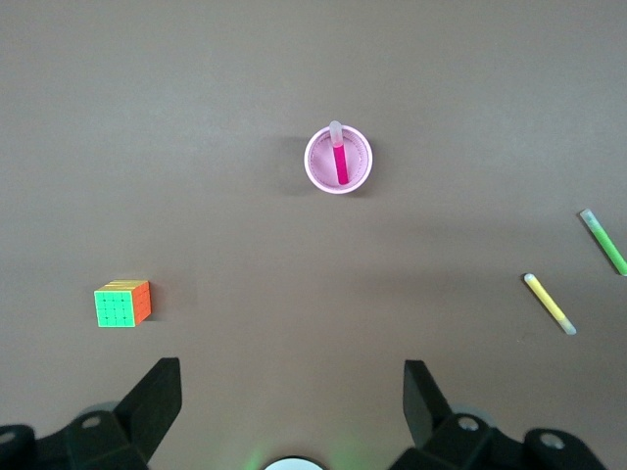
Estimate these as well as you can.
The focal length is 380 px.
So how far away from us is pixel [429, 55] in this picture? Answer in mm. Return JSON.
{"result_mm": 568}

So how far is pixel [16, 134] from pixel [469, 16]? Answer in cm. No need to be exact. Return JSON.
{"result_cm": 73}

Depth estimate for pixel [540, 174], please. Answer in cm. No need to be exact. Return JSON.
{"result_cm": 60}

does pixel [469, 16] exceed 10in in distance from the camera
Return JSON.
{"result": true}

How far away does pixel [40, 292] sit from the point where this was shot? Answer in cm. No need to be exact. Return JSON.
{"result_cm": 65}

